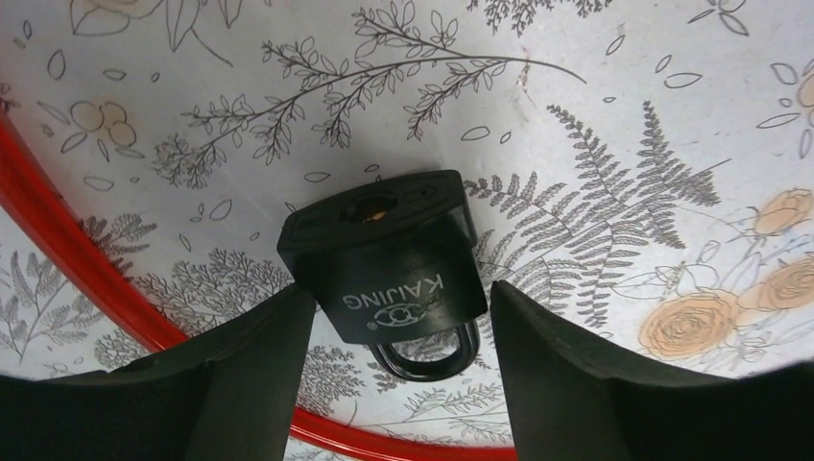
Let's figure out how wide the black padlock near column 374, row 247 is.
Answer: 2.0 inches
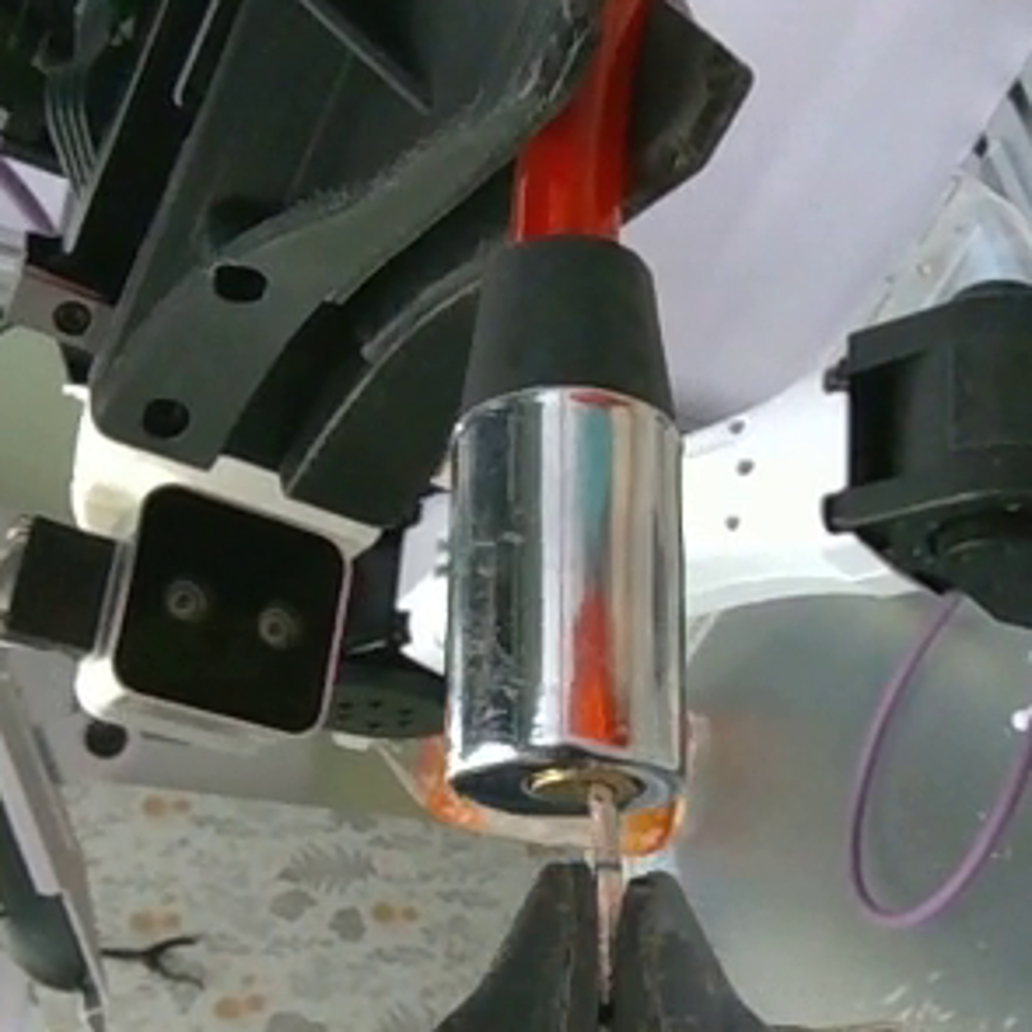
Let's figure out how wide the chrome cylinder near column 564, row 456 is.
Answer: 0.9 inches
